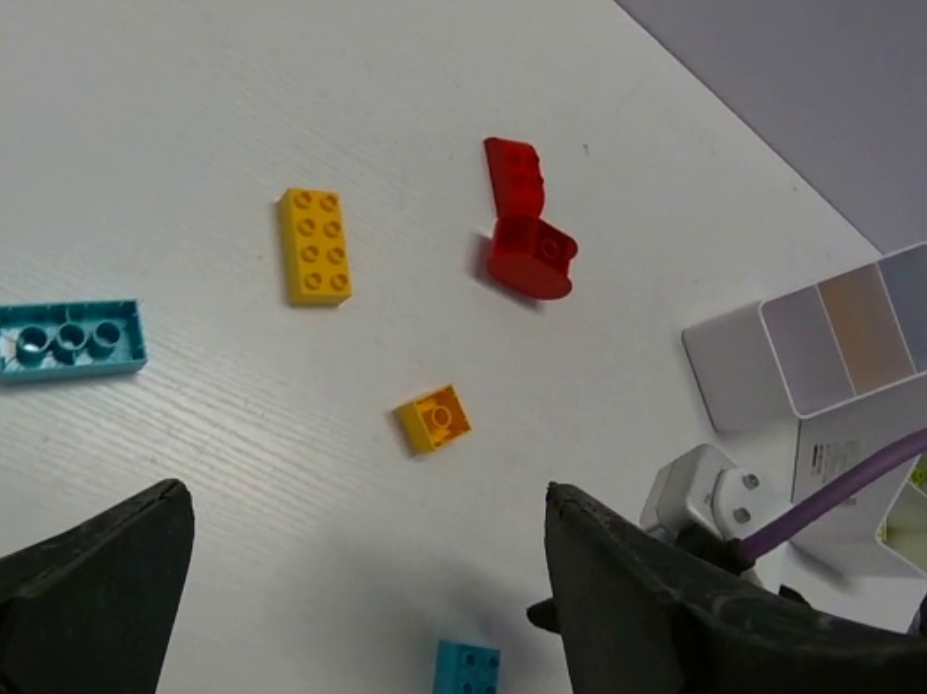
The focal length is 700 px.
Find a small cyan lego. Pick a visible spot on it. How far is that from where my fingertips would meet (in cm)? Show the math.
Where the fingertips would meet: at (366, 498), depth ≈ 14.9 cm
Small cyan lego: at (470, 670), depth ≈ 39.9 cm
Ahead = object depth - fingertip depth = 39.9 - 14.9 = 25.0 cm
Right of the fingertips ≈ 5.1 cm
Down from the fingertips ≈ 12.8 cm
Total distance = √(ahead² + right² + down²) = √(25.0² + 5.1² + 12.8²) = 28.5 cm
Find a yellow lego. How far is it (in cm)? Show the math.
Location: (315, 246)
Edge pixels: (308, 189), (321, 305)
Size in pixels = √((321 - 308)² + (305 - 189)²) = 117 px
Physical size ≈ 6.6 cm
Depth = focal length · physical size / size in pixels = 700 · 6.6 / 117 = 39.5 cm
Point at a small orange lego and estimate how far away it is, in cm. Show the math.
Location: (437, 417)
Edge pixels: (404, 434), (463, 407)
Size in pixels = √((463 - 404)² + (434 - 407)²) = 65 px
Physical size ≈ 4.0 cm
Depth = focal length · physical size / size in pixels = 700 · 4.0 / 65 = 43.1 cm
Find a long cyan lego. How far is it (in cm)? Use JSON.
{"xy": [69, 338], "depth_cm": 32.9}
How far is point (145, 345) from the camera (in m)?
0.36
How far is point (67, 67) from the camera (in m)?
0.36
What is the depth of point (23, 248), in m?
0.33
